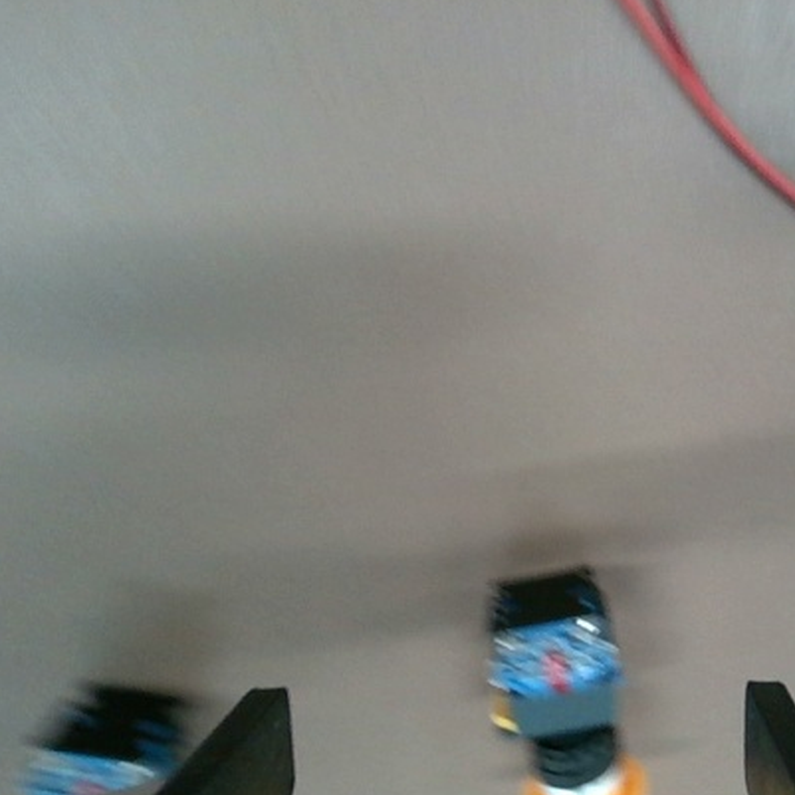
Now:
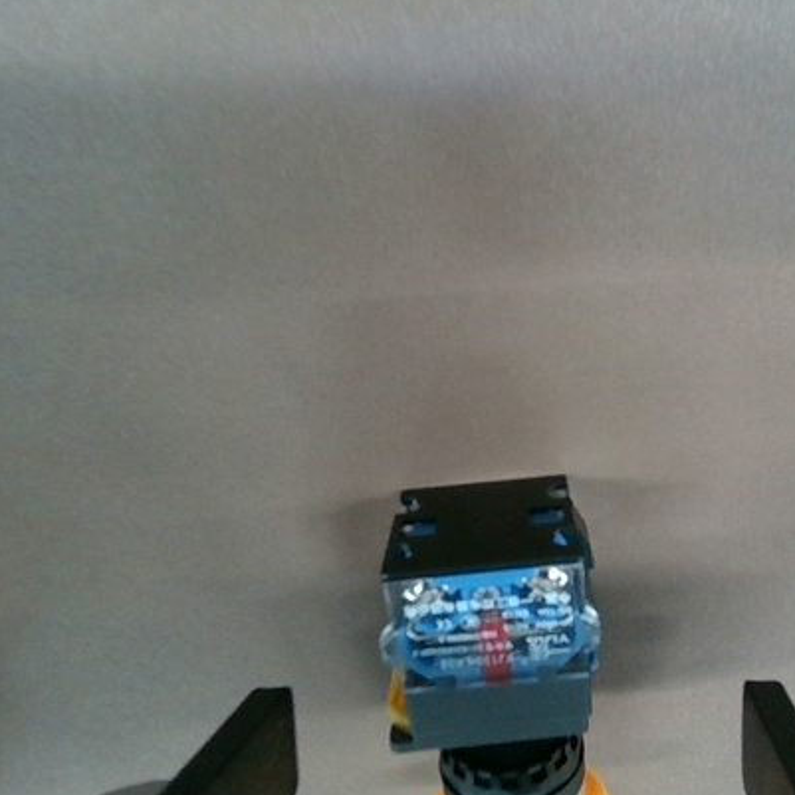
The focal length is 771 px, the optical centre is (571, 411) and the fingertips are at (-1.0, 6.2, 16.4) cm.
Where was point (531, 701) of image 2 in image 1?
[580, 703]
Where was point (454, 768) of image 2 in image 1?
[537, 750]
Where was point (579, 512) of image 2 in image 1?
[600, 587]
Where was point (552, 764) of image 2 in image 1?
[597, 744]
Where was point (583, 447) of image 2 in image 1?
[600, 546]
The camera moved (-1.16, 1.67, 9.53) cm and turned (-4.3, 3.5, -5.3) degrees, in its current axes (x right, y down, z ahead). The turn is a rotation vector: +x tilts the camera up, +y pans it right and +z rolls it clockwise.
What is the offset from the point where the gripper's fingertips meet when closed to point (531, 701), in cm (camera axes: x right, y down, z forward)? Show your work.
In image 1: (580, 703)
Lens distortion: small
Without the rotation = (580, 703) rotated by (4.3, -3.5, 5.3) degrees = (509, 637)
Parallax in y = 637 − 701 = -64 px
Pixels from centre = 637 − 411 = 226 px
Depth = (focal length × move down − pixels from centre × move ahead) ÷ parallax = (771 × 1.67 − 226 × 9.53) ÷ (-64) = (1287.57 − 2153.78) ÷ (-64) = -866.21 ÷ (-64) = 13.5 cm
Right of the camera = (x − centre x) × depth ÷ focal length = (531 − 571) × 13.5 ÷ 771 = -0.7 cm
Down from the camera = (y − centre y) × depth ÷ focal length = (701 − 411) × 13.5 ÷ 771 = 5.1 cm
Offset = (right, down, depth) − fingertips = (-0.7, 5.1, 13.5) − (-1.0, 6.2, 16.4) = (0.3, -1.1, -2.9) cm
Is that point where the fingertips would close? maybe
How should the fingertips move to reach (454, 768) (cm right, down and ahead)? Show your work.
In image 1: (537, 750)
Lens distortion: small
Without the rotation = (537, 750) rotated by (4.3, -3.5, 5.3) degrees = (463, 678)
Parallax in y = 678 − 768 = -90 px
Pixels from centre = 678 − 411 = 267 px
Depth = (focal length × move down − pixels from centre × move ahead) ÷ parallax = (771 × 1.67 − 267 × 9.53) ÷ (-90) = (1287.57 − 2544.51) ÷ (-90) = -1256.94 ÷ (-90) = 14.0 cm
Right of the camera = (x − centre x) × depth ÷ focal length = (454 − 571) × 14.0 ÷ 771 = -2.1 cm
Down from the camera = (y − centre y) × depth ÷ focal length = (768 − 411) × 14.0 ÷ 771 = 6.5 cm
Offset = (right, down, depth) − fingertips = (-2.1, 6.5, 14.0) − (-1.0, 6.2, 16.4) = (-1.1, 0.3, -2.4) cm
Is that point where the fingertips would close? maybe
